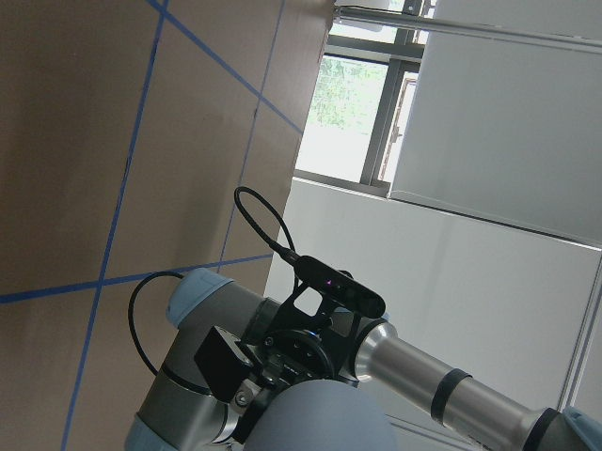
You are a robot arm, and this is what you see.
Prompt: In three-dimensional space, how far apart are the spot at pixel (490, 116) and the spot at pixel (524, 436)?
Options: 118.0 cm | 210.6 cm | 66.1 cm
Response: 210.6 cm

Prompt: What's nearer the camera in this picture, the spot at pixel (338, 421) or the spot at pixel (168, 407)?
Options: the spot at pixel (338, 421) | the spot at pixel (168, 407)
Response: the spot at pixel (338, 421)

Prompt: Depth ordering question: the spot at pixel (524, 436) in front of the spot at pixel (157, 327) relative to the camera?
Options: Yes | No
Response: Yes

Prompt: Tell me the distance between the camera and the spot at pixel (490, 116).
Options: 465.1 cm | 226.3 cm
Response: 226.3 cm

